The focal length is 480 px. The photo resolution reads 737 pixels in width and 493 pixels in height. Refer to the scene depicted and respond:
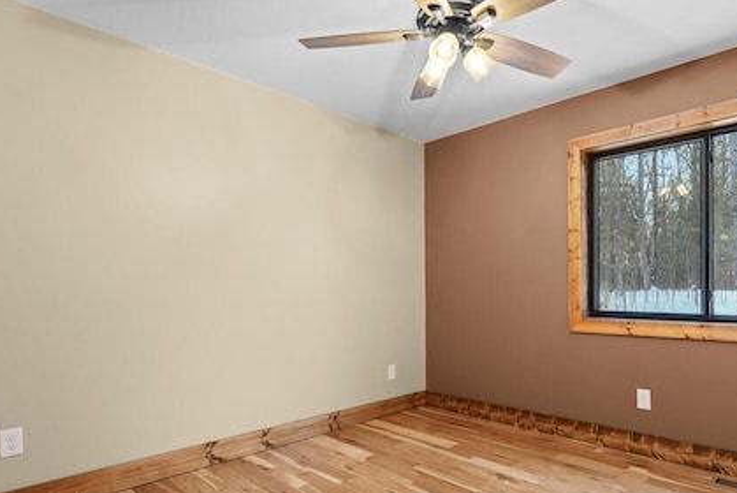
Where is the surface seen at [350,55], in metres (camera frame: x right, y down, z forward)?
(-0.07, -1.03, 2.76)

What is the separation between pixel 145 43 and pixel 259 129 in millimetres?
717

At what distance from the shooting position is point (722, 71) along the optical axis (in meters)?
2.50

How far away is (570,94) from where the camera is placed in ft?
10.3

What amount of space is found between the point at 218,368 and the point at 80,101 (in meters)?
1.54

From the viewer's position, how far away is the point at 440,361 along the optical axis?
12.9ft

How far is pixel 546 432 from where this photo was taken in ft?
10.1

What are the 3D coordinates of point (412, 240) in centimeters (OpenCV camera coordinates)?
(40, -4, 408)

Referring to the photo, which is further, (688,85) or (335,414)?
(335,414)

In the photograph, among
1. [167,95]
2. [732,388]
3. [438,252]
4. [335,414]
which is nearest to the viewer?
[732,388]

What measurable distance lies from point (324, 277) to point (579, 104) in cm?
211

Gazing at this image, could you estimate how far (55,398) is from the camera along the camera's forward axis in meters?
2.36

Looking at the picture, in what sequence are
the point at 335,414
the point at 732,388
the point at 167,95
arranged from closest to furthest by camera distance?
the point at 732,388
the point at 167,95
the point at 335,414

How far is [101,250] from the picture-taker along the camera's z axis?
2.57 metres

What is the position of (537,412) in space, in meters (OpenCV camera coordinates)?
(1.21, 1.19, 3.18)

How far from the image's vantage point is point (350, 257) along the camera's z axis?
143 inches

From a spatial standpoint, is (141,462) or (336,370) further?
(336,370)

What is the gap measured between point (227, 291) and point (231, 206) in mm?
509

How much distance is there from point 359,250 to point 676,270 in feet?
7.15

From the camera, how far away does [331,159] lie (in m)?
3.58

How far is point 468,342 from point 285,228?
166cm

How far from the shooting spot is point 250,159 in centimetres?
314

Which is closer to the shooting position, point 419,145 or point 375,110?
point 375,110
